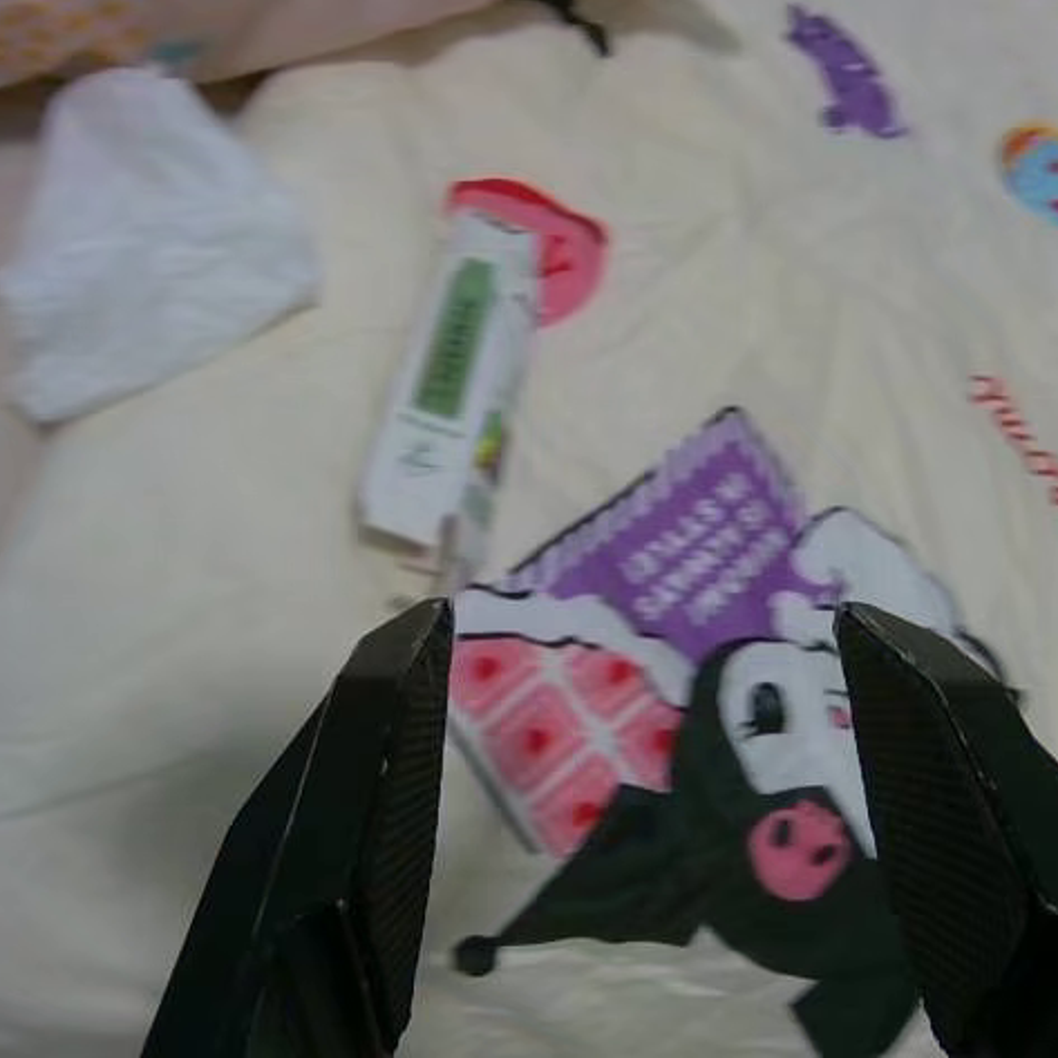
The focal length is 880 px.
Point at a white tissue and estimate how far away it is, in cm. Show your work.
Position in the image: (162, 251)
Edges: (0, 291), (258, 162)
Size in the image = sqrt((258 - 0)^2 + (291 - 162)^2) = 288 px
Real size: about 9.5 cm
Distance from the camera = focal length * real size / size in the image = 880 * 9.5 / 288 = 29.0 cm
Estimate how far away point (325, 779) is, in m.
0.076
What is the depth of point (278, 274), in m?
0.292
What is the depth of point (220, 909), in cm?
6.6
